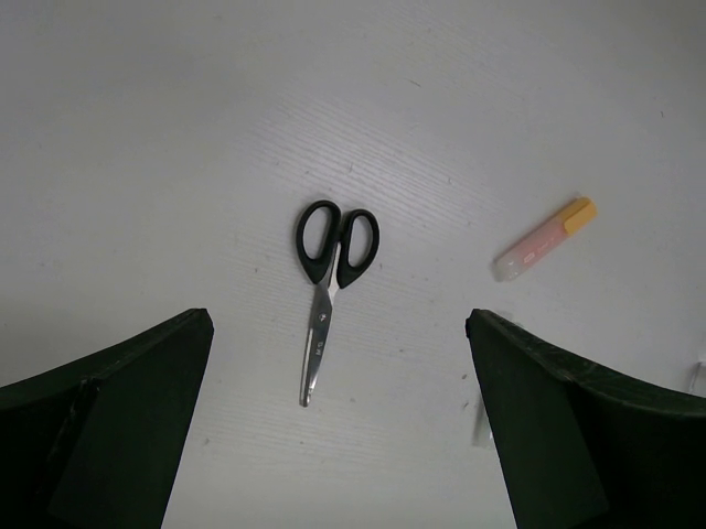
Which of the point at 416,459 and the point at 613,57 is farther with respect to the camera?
the point at 613,57

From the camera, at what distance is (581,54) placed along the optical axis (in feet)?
1.287

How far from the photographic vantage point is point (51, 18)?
0.249 m

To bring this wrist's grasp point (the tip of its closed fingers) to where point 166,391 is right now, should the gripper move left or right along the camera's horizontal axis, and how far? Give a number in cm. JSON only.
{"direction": "left", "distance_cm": 4.5}

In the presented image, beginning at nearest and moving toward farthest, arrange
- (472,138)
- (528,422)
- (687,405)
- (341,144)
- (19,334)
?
(687,405)
(528,422)
(19,334)
(341,144)
(472,138)

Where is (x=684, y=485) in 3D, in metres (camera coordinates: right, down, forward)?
(0.044, 0.029, 0.058)

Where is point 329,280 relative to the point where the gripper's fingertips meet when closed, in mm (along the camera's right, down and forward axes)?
(-14, -9, 174)

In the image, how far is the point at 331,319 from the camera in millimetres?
330

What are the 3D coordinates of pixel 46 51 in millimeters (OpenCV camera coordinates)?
(-181, -128, 250)

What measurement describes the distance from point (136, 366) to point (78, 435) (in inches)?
0.86

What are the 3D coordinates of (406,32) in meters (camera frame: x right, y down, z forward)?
(0.039, -0.183, 0.328)

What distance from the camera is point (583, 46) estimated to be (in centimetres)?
39.2

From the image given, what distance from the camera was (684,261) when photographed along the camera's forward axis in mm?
476

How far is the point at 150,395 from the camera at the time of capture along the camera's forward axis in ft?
0.345

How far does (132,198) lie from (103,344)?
9.6 cm

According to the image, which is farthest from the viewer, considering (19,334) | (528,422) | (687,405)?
(19,334)

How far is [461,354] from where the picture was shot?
37.9 cm

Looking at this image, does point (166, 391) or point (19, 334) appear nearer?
point (166, 391)

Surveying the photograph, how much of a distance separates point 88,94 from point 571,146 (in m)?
0.390

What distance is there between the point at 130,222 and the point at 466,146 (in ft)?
0.854

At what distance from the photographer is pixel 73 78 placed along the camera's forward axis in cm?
25.6

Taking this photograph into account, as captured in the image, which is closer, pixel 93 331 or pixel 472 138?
pixel 93 331

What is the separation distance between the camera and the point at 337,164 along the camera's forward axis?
320 mm

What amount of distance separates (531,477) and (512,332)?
1.41 inches

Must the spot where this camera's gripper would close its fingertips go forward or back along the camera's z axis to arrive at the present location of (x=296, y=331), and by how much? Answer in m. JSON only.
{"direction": "forward", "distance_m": 0.172}

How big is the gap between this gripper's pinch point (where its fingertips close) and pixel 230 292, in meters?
0.173

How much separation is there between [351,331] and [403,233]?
88 millimetres
